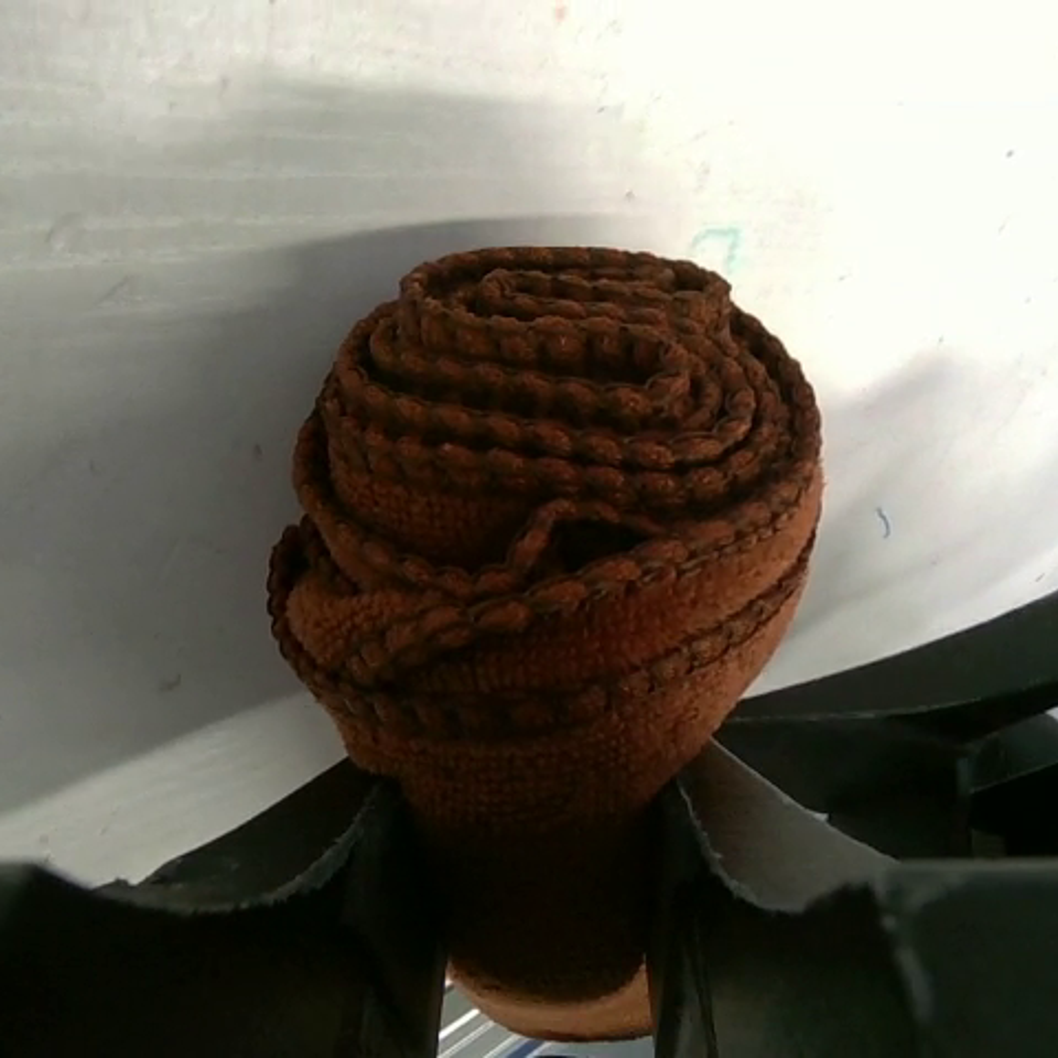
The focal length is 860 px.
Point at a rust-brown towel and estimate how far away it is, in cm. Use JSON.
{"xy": [538, 574], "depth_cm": 8.1}
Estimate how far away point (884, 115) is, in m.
0.16
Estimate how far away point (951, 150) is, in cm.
18.3
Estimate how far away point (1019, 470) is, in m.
0.34
